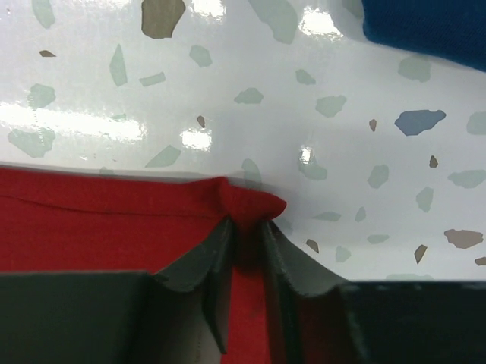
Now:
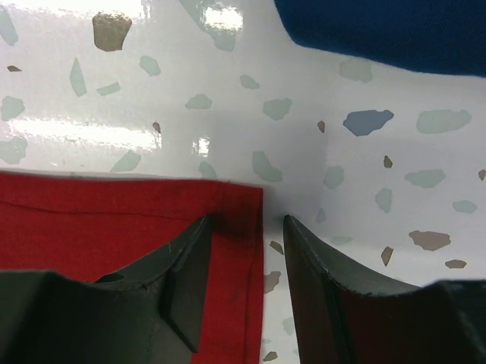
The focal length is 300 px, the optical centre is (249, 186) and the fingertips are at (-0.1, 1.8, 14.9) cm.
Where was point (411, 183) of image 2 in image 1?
[454, 183]
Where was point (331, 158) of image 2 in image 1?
[378, 157]
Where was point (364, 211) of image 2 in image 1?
[404, 210]
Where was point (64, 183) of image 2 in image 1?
[97, 182]
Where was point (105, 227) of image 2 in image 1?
[136, 226]
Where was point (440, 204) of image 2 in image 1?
[478, 203]
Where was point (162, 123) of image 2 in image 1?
[208, 117]
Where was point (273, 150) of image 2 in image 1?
[321, 148]
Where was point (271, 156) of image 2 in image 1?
[318, 154]
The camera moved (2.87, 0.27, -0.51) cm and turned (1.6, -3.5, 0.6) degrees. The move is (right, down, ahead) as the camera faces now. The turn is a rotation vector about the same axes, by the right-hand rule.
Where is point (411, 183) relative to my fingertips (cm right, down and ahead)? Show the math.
Match in image 1: (454, 183)
Lens distortion: small
Without the rotation = (454, 183) rotated by (-1.6, 3.5, -0.6) degrees = (482, 189)
Disparity in x = 482 - 411 = 71 px
Pixels from centre = 482 - 249 = 233 px
Depth = (focal length * move right - pixels from centre * move ahead) / disparity = (300 * 2.87 - 233 * (-0.51)) / 71 = (861 - (-118.83)) / 71 = 979.83 / 71 = 13.8 cm
Right of the camera: about 7.6 cm
Down from the camera: about -0.2 cm
From the fingertips = (right, down, depth) - fingertips = (7.6, -0.2, 13.8) - (-0.1, 1.8, 14.9) = (7.7, -2.0, -1.1) cm
Would the fingertips close on that exact spot? no
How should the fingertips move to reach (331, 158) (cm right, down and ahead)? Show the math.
Match in image 1: (378, 157)
Lens distortion: small
Without the rotation = (378, 157) rotated by (-1.6, 3.5, -0.6) degrees = (400, 163)
Disparity in x = 400 - 331 = 69 px
Pixels from centre = 400 - 249 = 151 px
Depth = (focal length * move right - pixels from centre * move ahead) / disparity = (300 * 2.87 - 151 * (-0.51)) / 69 = (861 - (-77.01)) / 69 = 938.01 / 69 = 13.6 cm
Right of the camera = (x - centre x) * depth / focal length = (331 - 249) * 13.6 / 300 = 3.7 cm
Down from the camera = (y - centre y) * depth / focal length = (158 - 186) * 13.6 / 300 = -1.3 cm
From the fingertips = (right, down, depth) - fingertips = (3.7, -1.3, 13.6) - (-0.1, 1.8, 14.9) = (3.8, -3.1, -1.3) cm
Would the fingertips close on that exact spot? no
